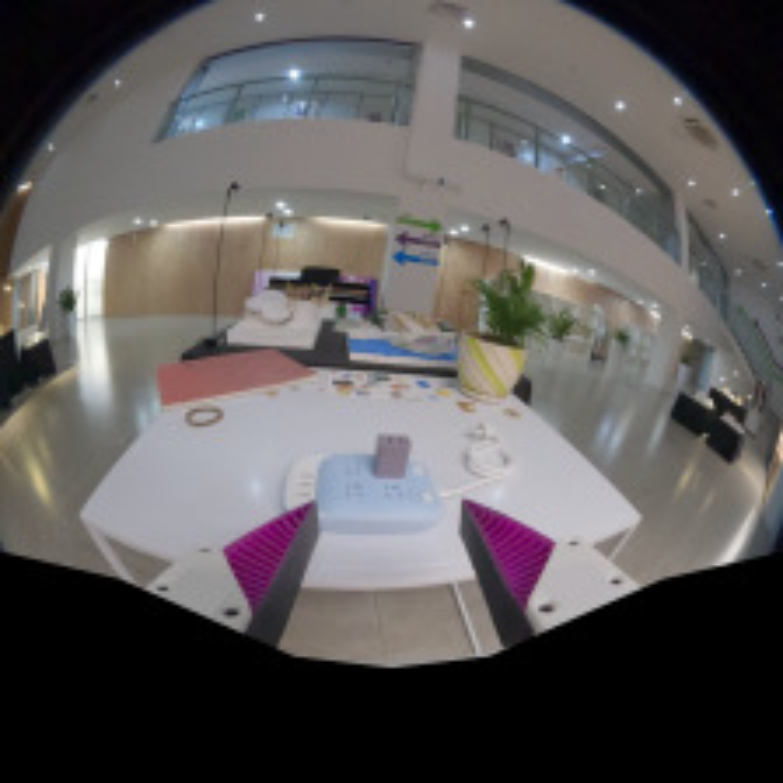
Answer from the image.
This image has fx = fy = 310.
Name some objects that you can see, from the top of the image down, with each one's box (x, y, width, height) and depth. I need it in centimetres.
- green potted plant: [458, 259, 87, 143], 67.6 cm
- white device: [245, 290, 49, 35], 109.1 cm
- green potted plant: [545, 308, 35, 59], 463.2 cm
- green potted plant: [608, 329, 21, 45], 519.8 cm
- yellow striped plant pot: [458, 332, 66, 70], 68.5 cm
- red folder: [157, 350, 158, 59], 68.1 cm
- white coiled cable: [440, 423, 74, 77], 49.5 cm
- light blue power strip: [315, 454, 129, 81], 32.0 cm

